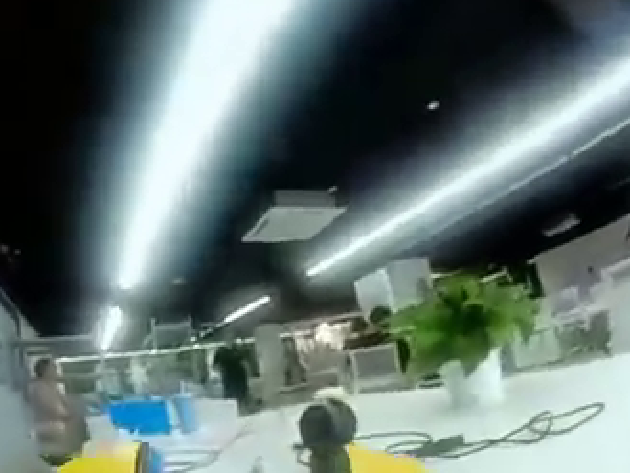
Say whether the spot at pixel column 112, row 8 sits closer to the lens than the spot at pixel column 142, row 205 does. Return JSON.
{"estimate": true}
Could you check if the spot at pixel column 307, row 54 is closer to the camera than 1.2 m? Return JSON.
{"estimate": false}
distance from the spot at pixel column 362, row 156 to the spot at pixel column 382, row 217, in metres? Roughly is fine. Return JSON.
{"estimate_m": 1.2}
How far back from the lens is the spot at pixel column 382, row 217, in metres? Roughly is fine. Return JSON.
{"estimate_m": 4.5}
Of the spot at pixel column 69, row 148 and the spot at pixel column 357, row 159, which has the smaller depth? Return JSON.
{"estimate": "spot at pixel column 69, row 148"}
What's the depth to the spot at pixel column 362, row 156, in metres? Roughly is fine. Return JSON.
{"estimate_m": 3.4}
